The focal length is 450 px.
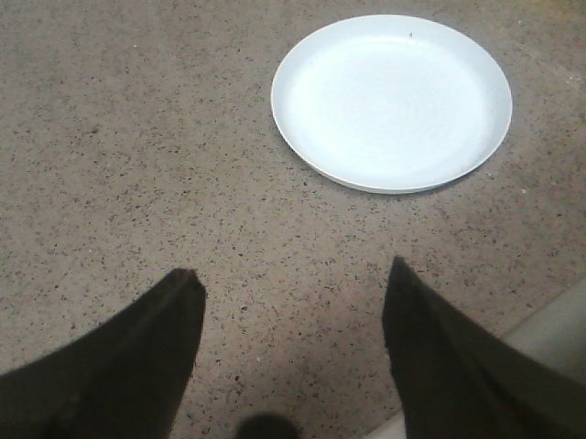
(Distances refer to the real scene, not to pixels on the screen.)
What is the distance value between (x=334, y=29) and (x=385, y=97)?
8.1cm

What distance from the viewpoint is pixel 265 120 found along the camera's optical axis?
0.37m

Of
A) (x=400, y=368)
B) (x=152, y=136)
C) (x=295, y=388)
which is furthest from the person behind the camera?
(x=152, y=136)

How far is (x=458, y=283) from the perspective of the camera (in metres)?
0.29

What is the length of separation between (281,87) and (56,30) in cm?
25.1

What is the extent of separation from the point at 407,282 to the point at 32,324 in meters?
0.27

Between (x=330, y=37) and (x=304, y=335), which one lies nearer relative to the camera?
(x=304, y=335)

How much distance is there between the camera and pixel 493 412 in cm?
7.0

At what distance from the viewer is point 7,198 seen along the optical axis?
1.121ft

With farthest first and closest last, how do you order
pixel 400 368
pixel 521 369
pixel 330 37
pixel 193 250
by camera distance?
pixel 330 37 → pixel 193 250 → pixel 400 368 → pixel 521 369

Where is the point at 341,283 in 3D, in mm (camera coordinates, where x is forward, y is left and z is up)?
(292, -31, -55)

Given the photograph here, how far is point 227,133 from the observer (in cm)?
36.4

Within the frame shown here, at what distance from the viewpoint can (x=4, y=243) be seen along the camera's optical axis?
0.32m

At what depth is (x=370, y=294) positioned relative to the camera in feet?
0.94

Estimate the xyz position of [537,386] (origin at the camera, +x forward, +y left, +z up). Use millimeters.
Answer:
(69, -37, -29)

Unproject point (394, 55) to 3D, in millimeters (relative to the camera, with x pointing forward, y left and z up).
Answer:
(395, -88, 126)

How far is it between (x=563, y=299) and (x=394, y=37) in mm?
252

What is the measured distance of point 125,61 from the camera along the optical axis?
0.42m

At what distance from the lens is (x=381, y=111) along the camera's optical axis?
0.36 meters

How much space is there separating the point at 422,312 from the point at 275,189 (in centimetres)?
24.1

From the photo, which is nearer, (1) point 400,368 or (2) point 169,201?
(1) point 400,368

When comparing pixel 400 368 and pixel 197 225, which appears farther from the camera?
pixel 197 225

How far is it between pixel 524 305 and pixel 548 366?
0.04 m
